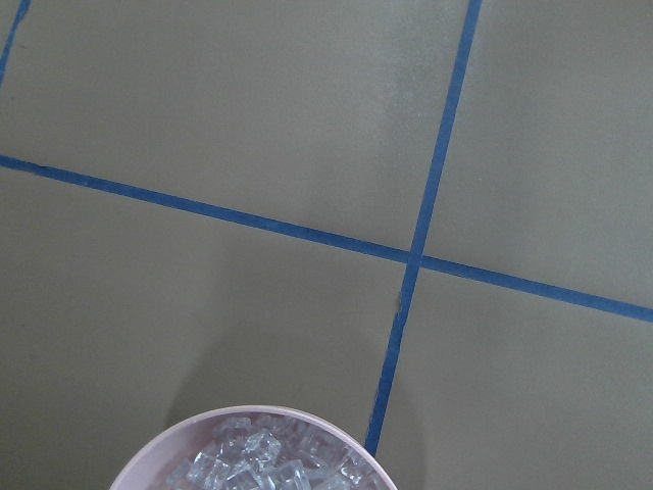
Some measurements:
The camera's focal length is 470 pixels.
If I'm looking through this camera, how far away is the spot at pixel 16,236 (m)? A rough figure will do. Leave out the unit.
Answer: 0.41
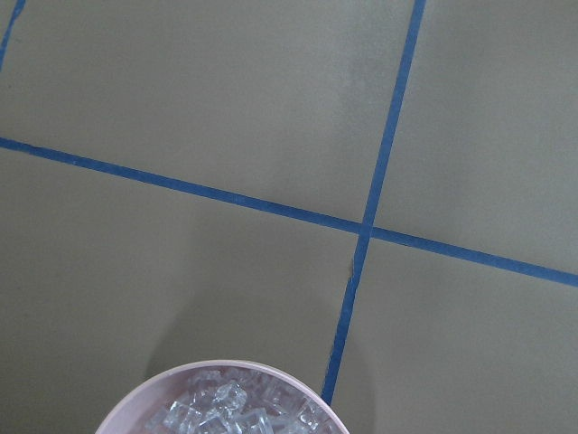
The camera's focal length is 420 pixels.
If I'm looking through this camera, how far away is the spot at pixel 541,61 (m)? A rough figure will do. Leave out the unit.
Answer: 0.39
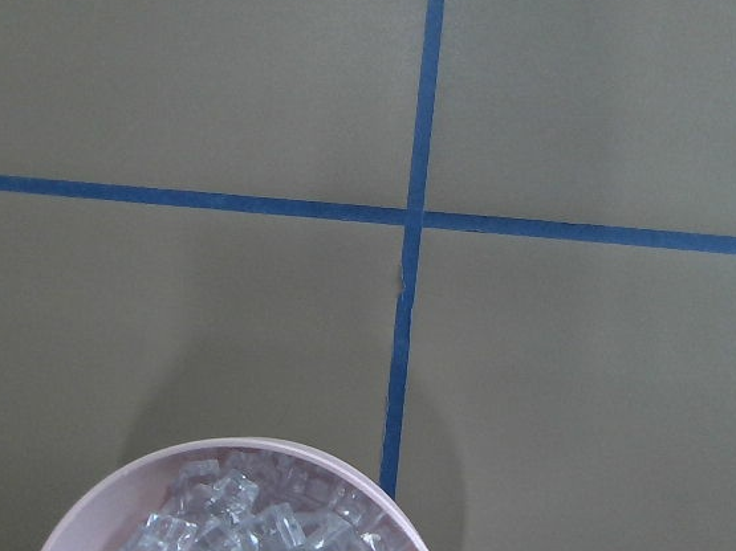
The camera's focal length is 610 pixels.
If I'm looking through this camera, how far away is the spot at pixel 527,404 (m)? A rough figure will do. Leave out the unit.
Answer: 0.35
